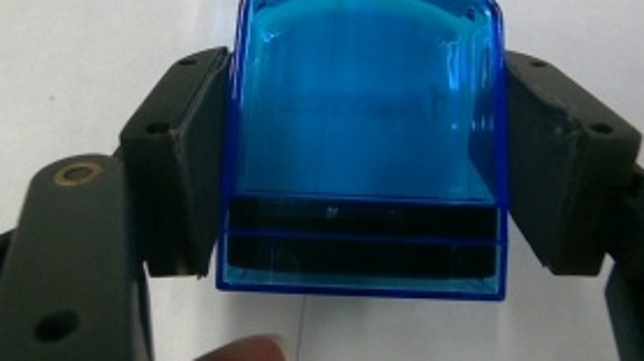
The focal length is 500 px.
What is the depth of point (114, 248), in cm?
6.0
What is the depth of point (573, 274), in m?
0.083
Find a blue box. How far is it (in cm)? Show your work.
Location: (367, 174)
Opposite edges: (230, 123), (506, 133)
Apparent span = √((506 − 230)² + (133 − 123)²) = 276 px
Physical span ≈ 4.9 cm
Distance = focal length × physical span ÷ apparent span = 500 × 4.9 ÷ 276 = 8.9 cm
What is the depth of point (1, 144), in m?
0.115
